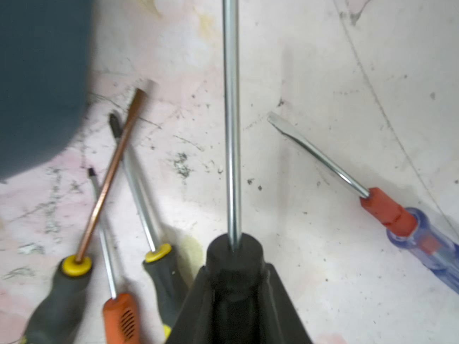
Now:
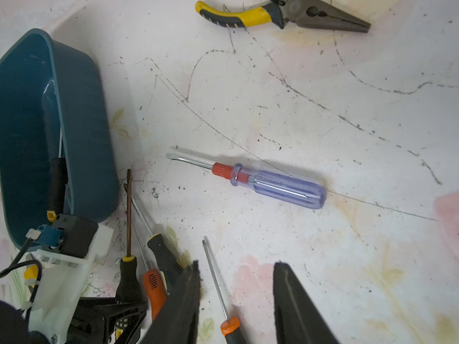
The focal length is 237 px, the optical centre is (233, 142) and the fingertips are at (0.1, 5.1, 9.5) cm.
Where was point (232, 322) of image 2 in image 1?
out of view
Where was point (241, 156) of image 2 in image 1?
[409, 190]
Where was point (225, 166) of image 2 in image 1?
[392, 202]
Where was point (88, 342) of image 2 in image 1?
out of view
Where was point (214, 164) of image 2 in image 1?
[372, 189]
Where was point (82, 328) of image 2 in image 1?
out of view
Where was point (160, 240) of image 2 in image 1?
[174, 262]
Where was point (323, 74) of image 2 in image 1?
out of view
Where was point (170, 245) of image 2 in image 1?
[185, 273]
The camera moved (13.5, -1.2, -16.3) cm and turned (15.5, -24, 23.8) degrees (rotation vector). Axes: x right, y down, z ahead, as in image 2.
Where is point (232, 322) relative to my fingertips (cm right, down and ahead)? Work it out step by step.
Match in image 1: out of view, so can't triangulate
Depth by eye ≈ 22.6 cm
Right of the camera ≈ -0.1 cm
Down from the camera ≈ 16.0 cm
From the fingertips = (right, down, depth) - fingertips = (-0.1, 16.0, 22.6) - (0.1, 5.1, 9.5) = (-0.2, 10.9, 13.1) cm
Between the fingers? no
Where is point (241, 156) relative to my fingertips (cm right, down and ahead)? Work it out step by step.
Match in image 1: (409, 190)
Lens distortion: small
Corrected for the turn = (409, 190) rotated by (-15.5, 24, -23.8) degrees = (709, 150)
Parallax in x = 709 - 241 = 468 px
Pixels from centre = 709 - 233 = 476 px
Depth = (focal length · move right - pixels from centre · move ahead) / parallax = (237 · 13.5 - 476 · (-16.3)) / 468 = (3199.5 - (-7758.8)) / 468 = 10958.3 / 468 = 23.4 cm
Right of the camera = (x - centre x) · depth / focal length = (241 - 233) · 23.4 / 237 = 0.8 cm
Down from the camera = (y - centre y) · depth / focal length = (156 - 142) · 23.4 / 237 = 1.4 cm
From the fingertips = (right, down, depth) - fingertips = (0.8, 1.4, 23.4) - (0.1, 5.1, 9.5) = (0.7, -3.7, 13.9) cm
Between the fingers? no
